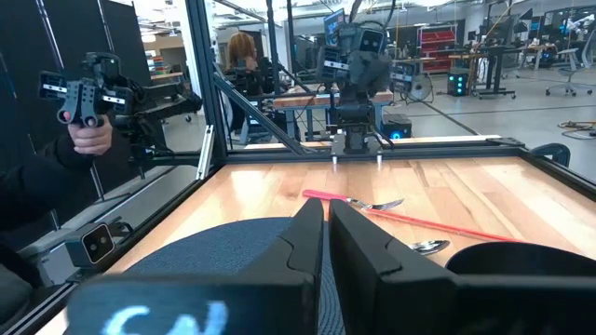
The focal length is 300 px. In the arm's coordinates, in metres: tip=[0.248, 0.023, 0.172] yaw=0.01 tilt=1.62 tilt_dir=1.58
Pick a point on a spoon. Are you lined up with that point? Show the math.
Spoon: pixel (430, 246)
Going straight down, the gripper lands: below the picture
Gap right in the picture ≈ 0.162 m
Gap up in the picture ≈ 0.275 m
Picture right, in the arm's axes = (cos(yaw), sin(yaw)) = (cos(0.01), sin(0.01)) = (1.000, 0.010)
Picture up, in the arm's axes = (-sin(yaw), cos(yaw)) = (-0.010, 1.000)
Move = gap right × picture right + gap up × picture up = 0.162 × (1.000, 0.010) + 0.275 × (-0.010, 1.000) = (0.159, 0.277) m
Target = tip + move = (0.248, 0.023) + (0.159, 0.277) = (0.407, 0.300) m
Distance to move = √(0.159² + 0.277²) = 0.319 m
Lined up (within 0.02 m)? 0.319 ≥ 0.02, so no
